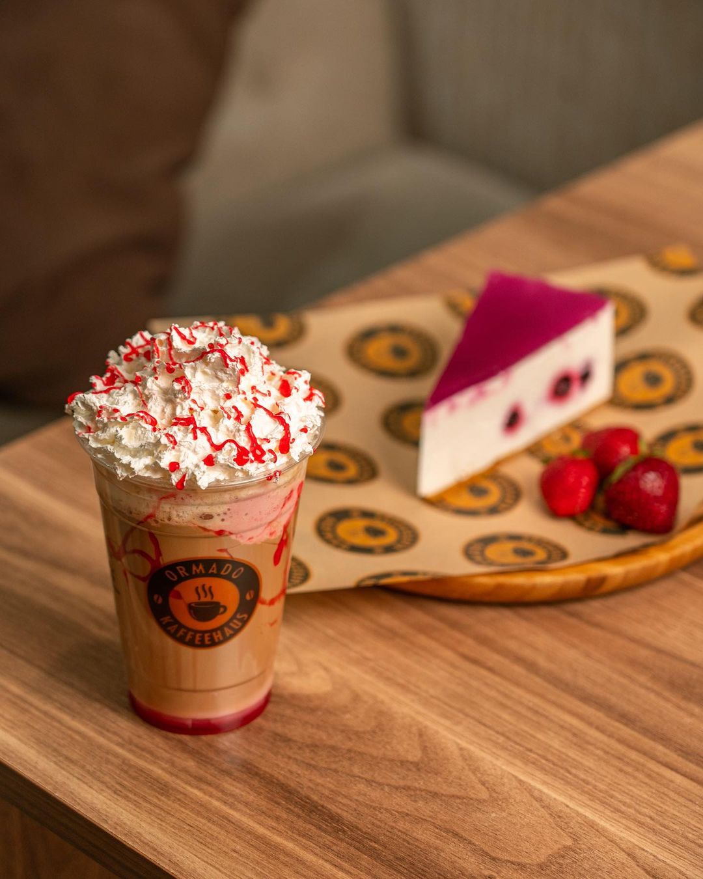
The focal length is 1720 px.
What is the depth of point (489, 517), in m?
0.89
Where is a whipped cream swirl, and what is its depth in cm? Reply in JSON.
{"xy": [196, 407], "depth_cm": 66.7}
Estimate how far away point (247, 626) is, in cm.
71.8
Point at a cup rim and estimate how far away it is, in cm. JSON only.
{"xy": [211, 486], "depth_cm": 65.5}
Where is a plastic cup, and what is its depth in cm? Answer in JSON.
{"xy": [198, 592], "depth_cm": 69.6}
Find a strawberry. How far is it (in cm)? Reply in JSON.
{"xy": [644, 495], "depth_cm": 85.0}
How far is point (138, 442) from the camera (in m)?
0.66
